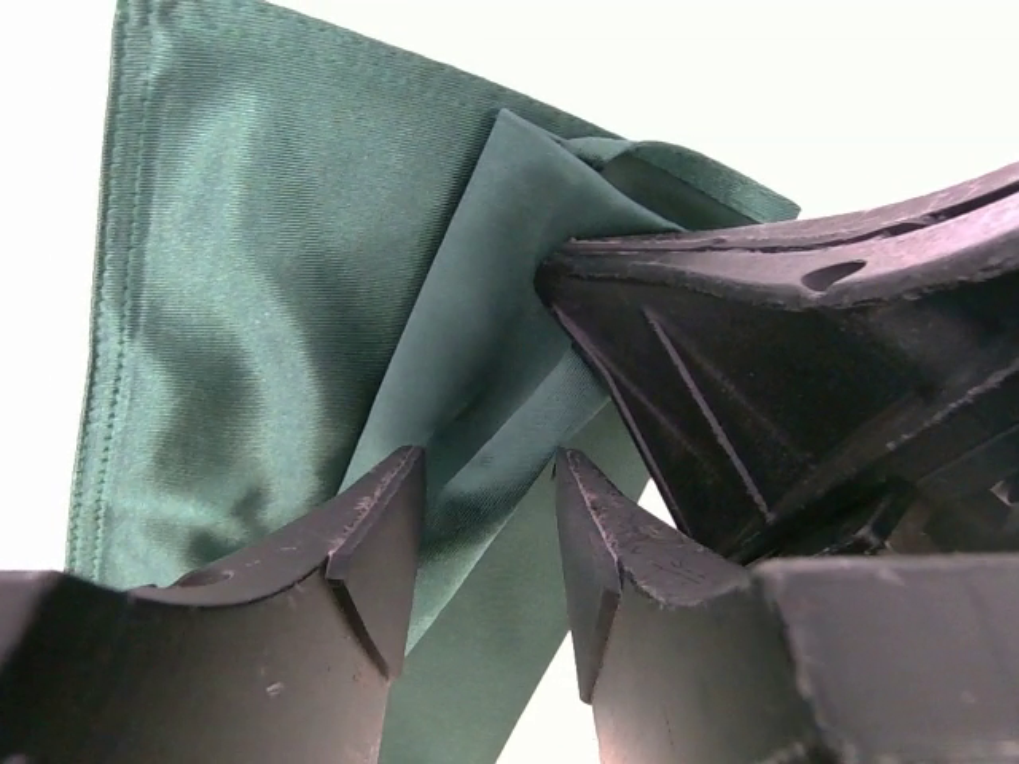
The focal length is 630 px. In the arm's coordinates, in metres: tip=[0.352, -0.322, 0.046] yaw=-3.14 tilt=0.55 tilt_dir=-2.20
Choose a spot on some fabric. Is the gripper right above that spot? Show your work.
Fabric: at (335, 207)
Where the gripper would land: (472, 430)
Error right in the picture ≈ -0.027 m
Error up in the picture ≈ 0.055 m
Picture right, in the arm's axes = (cos(yaw), sin(yaw)) = (cos(-3.14), sin(-3.14)) = (-1.000, -0.002)
Picture up, in the arm's axes = (-sin(yaw), cos(yaw)) = (0.002, -1.000)
Move = error right · picture right + error up · picture up = -0.027 · (-1.000, -0.002) + 0.055 · (0.002, -1.000) = (0.027, -0.055) m
Target = tip + move = (0.352, -0.322) + (0.027, -0.055) = (0.379, -0.377) m
Distance to move = √(0.027² + (-0.055)²) = 0.061 m
Lined up (within 0.02 m)? 0.061 ≥ 0.02, so no
